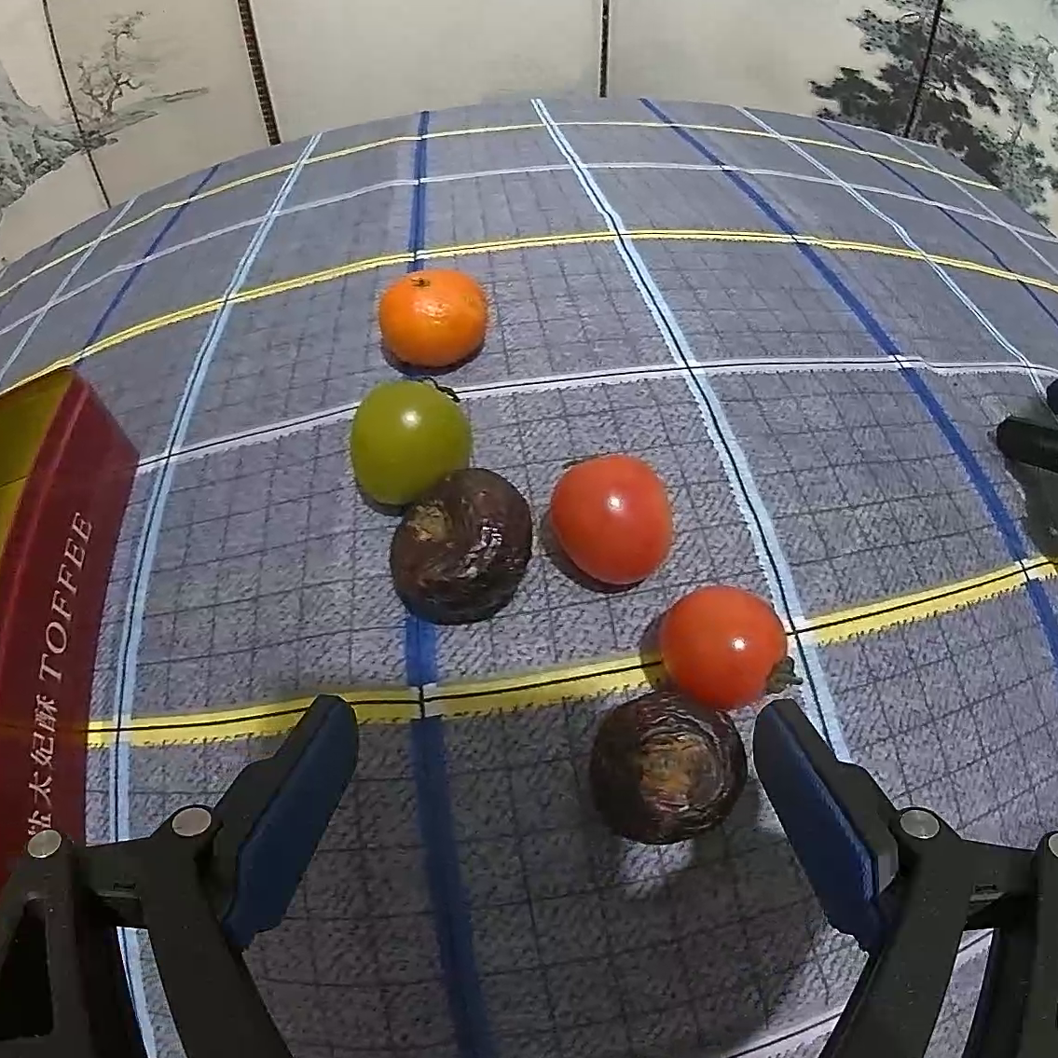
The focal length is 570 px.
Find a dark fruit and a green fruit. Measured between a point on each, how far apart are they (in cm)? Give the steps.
Dark fruit: pixel (460, 549), depth ≈ 13.5 cm
Green fruit: pixel (408, 435), depth ≈ 14.8 cm
Difference across the image ≈ 3.5 cm
Depth difference = 14.8 − 13.5 = 1.3 cm
Distance = √(difference across the image² + depth difference²) = √(3.5² + 1.3²) = 3.7 cm
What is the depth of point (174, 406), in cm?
20.3
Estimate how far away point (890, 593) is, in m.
0.15
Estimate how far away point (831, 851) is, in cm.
7.2
